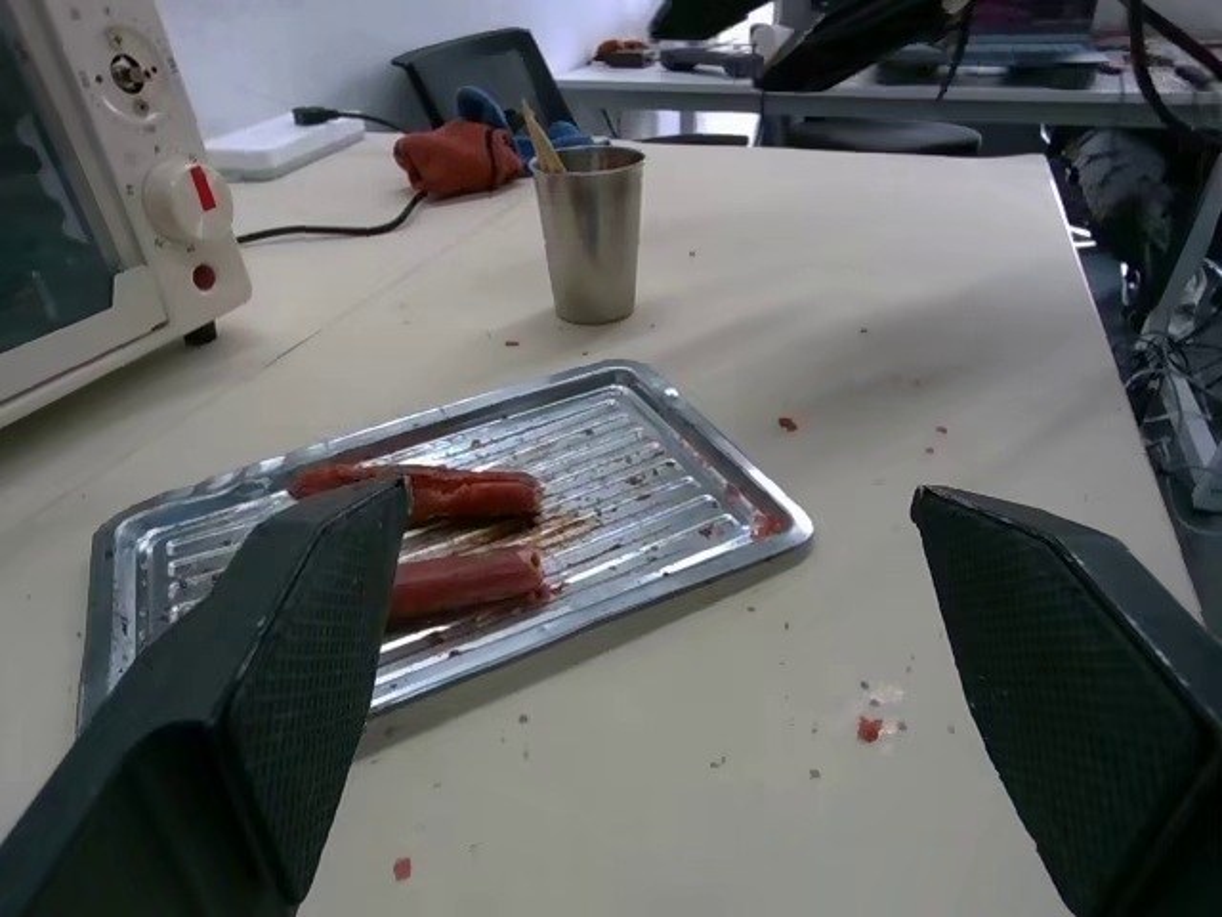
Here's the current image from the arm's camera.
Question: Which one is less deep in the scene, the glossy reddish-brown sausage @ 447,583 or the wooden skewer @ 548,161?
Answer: glossy reddish-brown sausage

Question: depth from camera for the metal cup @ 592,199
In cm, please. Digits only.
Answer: 39.5

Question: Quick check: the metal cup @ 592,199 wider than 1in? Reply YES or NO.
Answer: YES

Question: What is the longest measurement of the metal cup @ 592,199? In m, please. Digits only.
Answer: 0.102

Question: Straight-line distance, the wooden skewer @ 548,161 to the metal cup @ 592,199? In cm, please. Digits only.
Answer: 3.7

